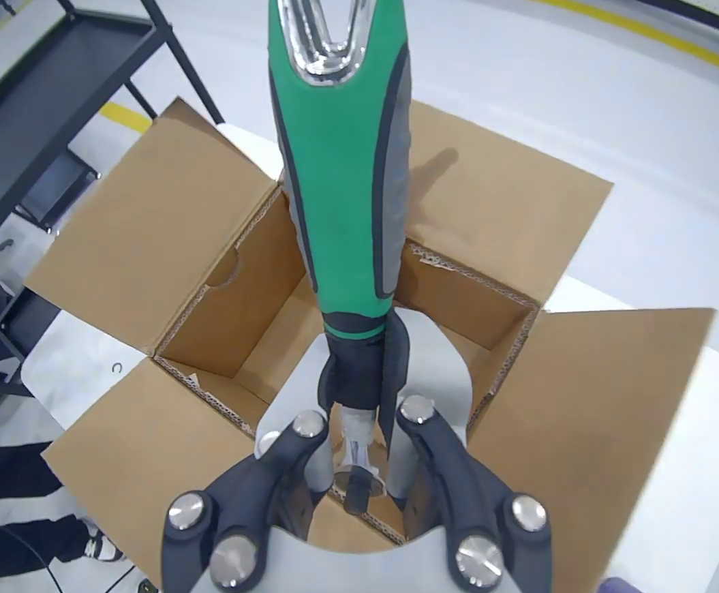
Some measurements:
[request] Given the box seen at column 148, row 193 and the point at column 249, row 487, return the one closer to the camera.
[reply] the point at column 249, row 487
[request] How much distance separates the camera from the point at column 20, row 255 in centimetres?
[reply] 137.3 cm
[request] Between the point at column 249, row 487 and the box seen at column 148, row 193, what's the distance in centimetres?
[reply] 33.4 cm
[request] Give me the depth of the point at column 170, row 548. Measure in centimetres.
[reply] 5.9 cm
